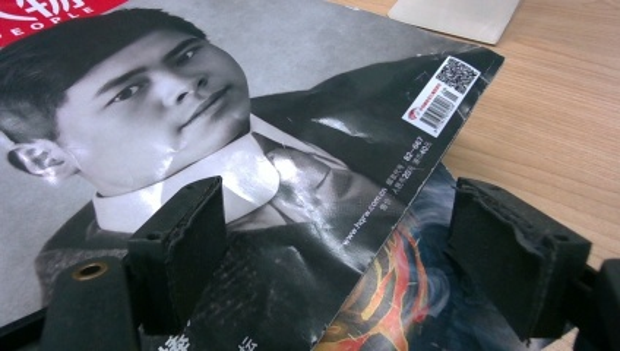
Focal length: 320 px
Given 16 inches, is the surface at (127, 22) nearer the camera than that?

Yes

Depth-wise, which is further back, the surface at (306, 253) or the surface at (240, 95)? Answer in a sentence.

Between the surface at (306, 253) and the surface at (240, 95), the one lying at greater depth is the surface at (240, 95).

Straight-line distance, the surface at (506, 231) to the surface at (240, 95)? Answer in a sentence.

Measured in 3D, the distance from the surface at (506, 231) to the surface at (240, 95) is 4 inches.

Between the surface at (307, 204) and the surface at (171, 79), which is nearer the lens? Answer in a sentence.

Of the surface at (171, 79) and the surface at (307, 204), the camera is closer to the surface at (307, 204).

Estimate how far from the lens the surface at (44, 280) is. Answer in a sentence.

The z-distance from the camera to the surface at (44, 280) is 3 inches.

